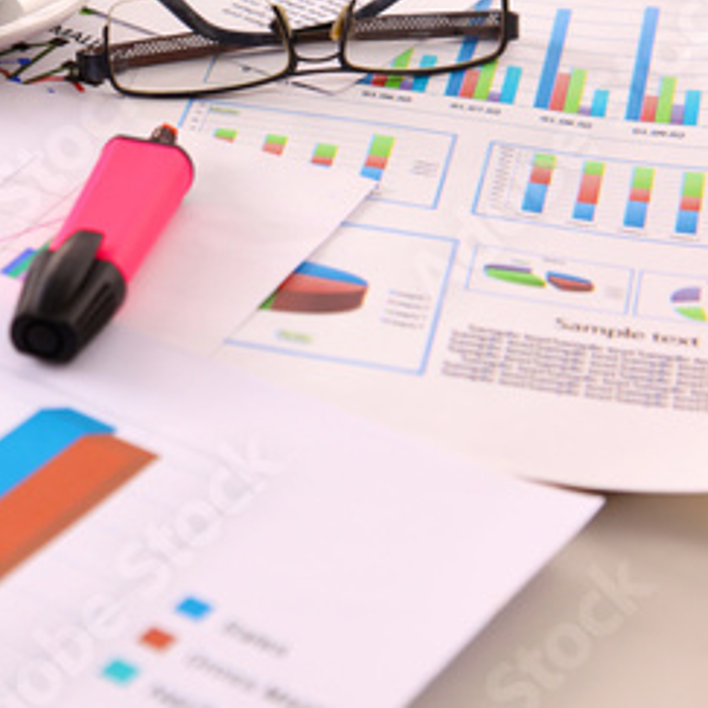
Question: I'm trying to tell which is farther from the camera, the black marker cap or the eyeglasses.
Answer: eyeglasses

Question: Less than 10 in between the lens and the pink marker barrel? (yes/no)
Answer: no

Question: what is the distance from camera to the black eyeglass frame @ column 286, row 36 minus the distance to the pink highlighter marker @ column 100, row 246
Give it in inches. Roughly is fine.
Answer: 5

Question: How far off is point column 668, row 284 from whoever took this picture (inches)? Roughly is fine.
Answer: 26

Question: Tell me the distance from the viewpoint to point column 345, row 310. Give it in inches. Roughly is fine.
Answer: 26

Question: Less than 10 in from the camera: is that where point column 16, row 339 is? (yes/no)
Answer: no

